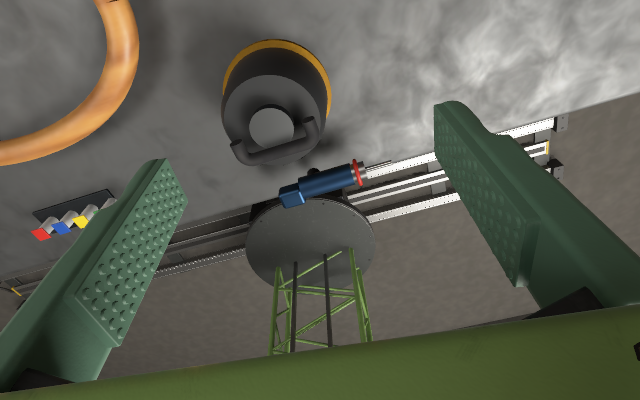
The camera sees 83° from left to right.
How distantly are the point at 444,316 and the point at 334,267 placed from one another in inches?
38.54

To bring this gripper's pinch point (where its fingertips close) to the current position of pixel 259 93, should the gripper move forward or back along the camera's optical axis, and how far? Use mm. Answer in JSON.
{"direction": "forward", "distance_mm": 271}

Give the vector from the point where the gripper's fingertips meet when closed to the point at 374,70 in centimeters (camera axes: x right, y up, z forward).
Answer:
(8.3, 16.2, 35.6)

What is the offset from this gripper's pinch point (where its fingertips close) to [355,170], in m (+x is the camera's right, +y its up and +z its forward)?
(0.058, 0.025, 0.372)

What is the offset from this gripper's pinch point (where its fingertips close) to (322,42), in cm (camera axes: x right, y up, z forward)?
(1.1, 19.1, 33.3)

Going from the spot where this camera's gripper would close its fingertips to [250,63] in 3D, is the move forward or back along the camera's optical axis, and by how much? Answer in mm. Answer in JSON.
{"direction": "forward", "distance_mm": 283}

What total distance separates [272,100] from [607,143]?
1.56 meters

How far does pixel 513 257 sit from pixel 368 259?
133.7 centimetres

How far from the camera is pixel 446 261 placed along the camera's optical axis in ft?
5.86

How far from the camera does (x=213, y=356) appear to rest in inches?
86.81

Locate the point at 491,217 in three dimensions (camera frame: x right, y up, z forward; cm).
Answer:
(4.6, -0.5, 9.6)

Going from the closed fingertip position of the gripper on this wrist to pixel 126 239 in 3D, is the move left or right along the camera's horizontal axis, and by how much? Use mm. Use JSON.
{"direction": "left", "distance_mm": 51}

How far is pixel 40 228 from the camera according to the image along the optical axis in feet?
1.94

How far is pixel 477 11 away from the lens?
1.514 feet

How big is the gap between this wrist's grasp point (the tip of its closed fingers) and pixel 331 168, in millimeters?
394

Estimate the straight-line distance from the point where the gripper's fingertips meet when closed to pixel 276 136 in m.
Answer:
0.29

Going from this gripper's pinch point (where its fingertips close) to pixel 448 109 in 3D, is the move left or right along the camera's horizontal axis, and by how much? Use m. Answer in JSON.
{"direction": "right", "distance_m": 0.053}

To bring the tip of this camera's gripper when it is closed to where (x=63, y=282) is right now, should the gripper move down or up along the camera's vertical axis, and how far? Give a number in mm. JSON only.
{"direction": "down", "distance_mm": 38}

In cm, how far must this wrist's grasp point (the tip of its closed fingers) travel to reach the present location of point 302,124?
27.8

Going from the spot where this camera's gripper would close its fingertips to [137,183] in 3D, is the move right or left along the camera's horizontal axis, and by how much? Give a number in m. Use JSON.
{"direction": "left", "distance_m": 0.058}
